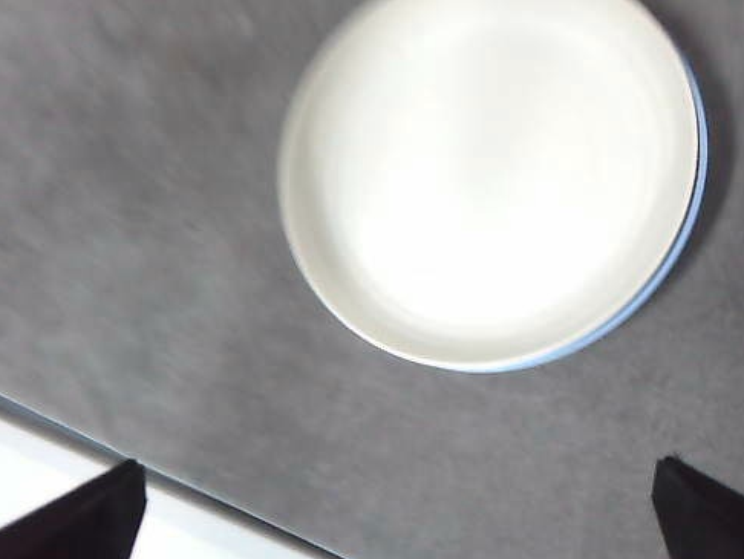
Input: how far from the blue plate at <703, 146> are the gripper tips right now
Output: 24.7 centimetres, roughly.
Input: how far from the white plate at <487, 156> are the gripper tips right now
Output: 26.1 centimetres, roughly.
